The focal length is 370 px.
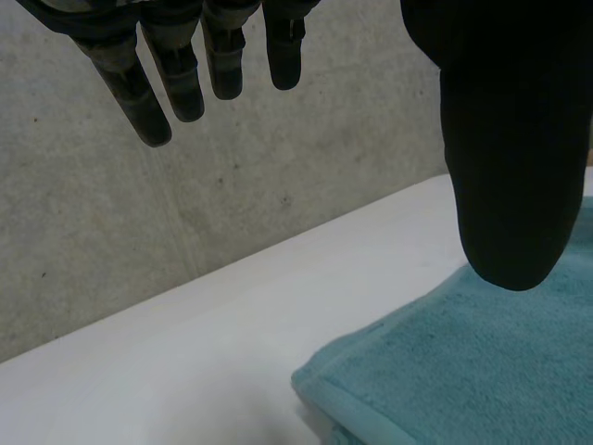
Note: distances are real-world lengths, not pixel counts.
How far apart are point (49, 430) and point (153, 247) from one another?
1.026 feet

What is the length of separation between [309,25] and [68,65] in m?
0.441

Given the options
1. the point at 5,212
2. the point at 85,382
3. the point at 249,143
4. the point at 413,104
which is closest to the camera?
the point at 85,382

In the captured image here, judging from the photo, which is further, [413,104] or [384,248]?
[413,104]

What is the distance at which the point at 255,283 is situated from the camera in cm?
57.3

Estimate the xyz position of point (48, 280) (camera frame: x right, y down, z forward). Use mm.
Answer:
(-378, 83, 548)

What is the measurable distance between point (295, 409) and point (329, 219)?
0.503 meters

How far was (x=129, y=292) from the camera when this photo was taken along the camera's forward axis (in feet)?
1.979

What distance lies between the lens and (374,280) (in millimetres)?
492

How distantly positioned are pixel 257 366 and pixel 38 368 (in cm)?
32.3

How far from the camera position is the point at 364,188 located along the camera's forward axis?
81.8 cm

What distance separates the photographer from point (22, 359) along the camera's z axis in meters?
0.518

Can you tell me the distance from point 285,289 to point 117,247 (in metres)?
0.289

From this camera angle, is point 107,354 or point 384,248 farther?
point 384,248

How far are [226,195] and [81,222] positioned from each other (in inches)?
9.38

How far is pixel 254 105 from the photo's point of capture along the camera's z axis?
0.680 meters

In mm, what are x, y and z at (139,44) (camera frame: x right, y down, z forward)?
(-254, -290, 579)

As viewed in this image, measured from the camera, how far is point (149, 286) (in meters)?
0.618

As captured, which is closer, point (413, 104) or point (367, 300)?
point (367, 300)

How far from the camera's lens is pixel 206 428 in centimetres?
31.1

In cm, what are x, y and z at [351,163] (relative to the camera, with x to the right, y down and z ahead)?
(11.8, -13.6, 79.6)

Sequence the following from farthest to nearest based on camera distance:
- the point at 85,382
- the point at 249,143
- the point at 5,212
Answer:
the point at 249,143
the point at 5,212
the point at 85,382

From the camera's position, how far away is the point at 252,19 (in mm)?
665
